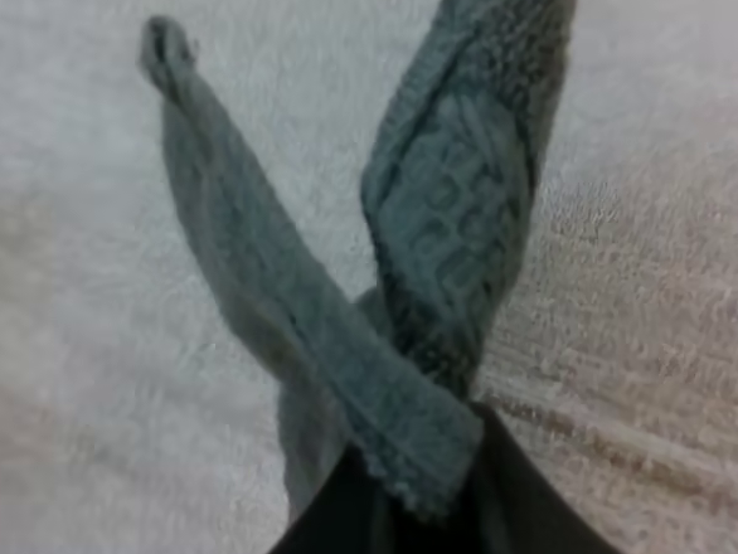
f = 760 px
Q1. How far does the camera sit from the spot at pixel (56, 355)?
1. 433mm
2. 688mm
A1. 1. 433mm

Q2. Please compute the straight-line distance between the spot at pixel (348, 290) and the spot at pixel (49, 170).
1. 204mm
2. 337mm
A2. 1. 204mm

Q3. For this image, determine the depth of the spot at pixel (658, 132).
1. 361mm
2. 236mm
A3. 1. 361mm

Q4. I'd like the distance from the camera to the spot at pixel (681, 151).
1. 356mm
2. 76mm
3. 35mm
4. 165mm
A4. 1. 356mm

Q5. Is the spot at pixel (348, 290) less than 850mm out from the lens?
1. Yes
2. No
A5. 1. Yes

Q6. how far away is the spot at pixel (681, 151) from the spot at pixel (519, 321)
1. 182mm
2. 307mm
3. 517mm
4. 108mm
A6. 4. 108mm

